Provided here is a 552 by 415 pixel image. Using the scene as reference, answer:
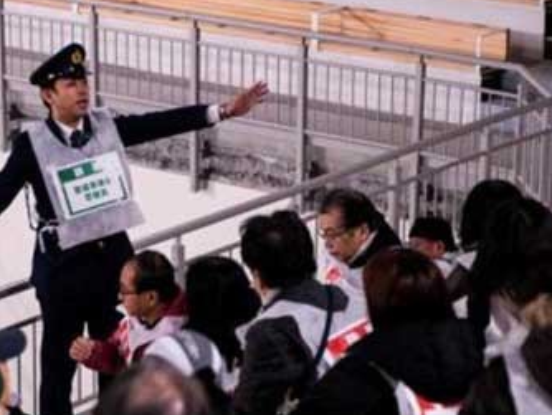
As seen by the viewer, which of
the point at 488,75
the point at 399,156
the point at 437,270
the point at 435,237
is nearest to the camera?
the point at 437,270

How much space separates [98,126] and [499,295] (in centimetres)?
264

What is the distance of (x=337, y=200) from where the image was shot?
557 centimetres

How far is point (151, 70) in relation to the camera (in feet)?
33.6

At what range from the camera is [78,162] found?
22.2 ft

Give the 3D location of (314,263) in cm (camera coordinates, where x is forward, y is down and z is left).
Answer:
(484, 13, -9)

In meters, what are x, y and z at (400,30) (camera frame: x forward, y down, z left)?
(10.26, -0.88, -0.62)

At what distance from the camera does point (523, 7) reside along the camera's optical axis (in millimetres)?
10372

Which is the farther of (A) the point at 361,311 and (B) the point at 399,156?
(B) the point at 399,156

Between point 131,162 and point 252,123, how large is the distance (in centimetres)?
76

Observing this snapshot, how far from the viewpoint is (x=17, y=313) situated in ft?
35.4

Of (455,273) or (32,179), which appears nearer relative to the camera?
(455,273)

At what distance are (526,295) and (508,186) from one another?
5.59 ft

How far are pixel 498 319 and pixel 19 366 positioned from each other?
276cm

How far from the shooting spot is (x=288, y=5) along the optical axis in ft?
35.2

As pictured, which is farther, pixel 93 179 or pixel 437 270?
pixel 93 179

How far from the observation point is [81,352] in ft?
19.5

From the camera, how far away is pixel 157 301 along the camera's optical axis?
18.1 ft

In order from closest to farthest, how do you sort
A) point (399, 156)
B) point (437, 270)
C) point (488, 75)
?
point (437, 270)
point (399, 156)
point (488, 75)

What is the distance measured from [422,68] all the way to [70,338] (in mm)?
2549

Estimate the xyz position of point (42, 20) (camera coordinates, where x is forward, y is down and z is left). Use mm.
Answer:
(10501, -967, 1208)

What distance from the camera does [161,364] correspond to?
2809mm

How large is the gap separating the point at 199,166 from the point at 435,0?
154 centimetres
